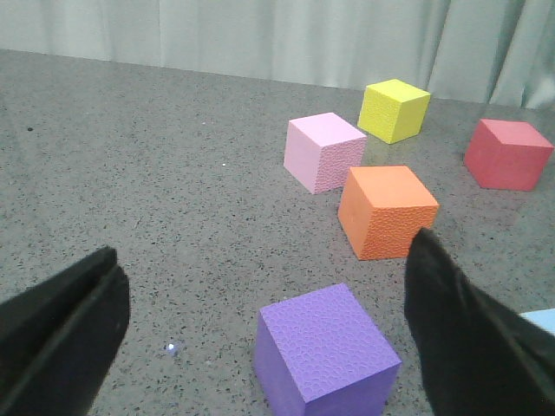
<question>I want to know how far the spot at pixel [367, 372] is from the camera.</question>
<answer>223 mm.</answer>
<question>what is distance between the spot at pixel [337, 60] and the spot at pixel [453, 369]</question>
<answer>658 mm.</answer>
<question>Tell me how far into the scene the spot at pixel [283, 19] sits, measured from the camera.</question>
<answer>663 mm.</answer>
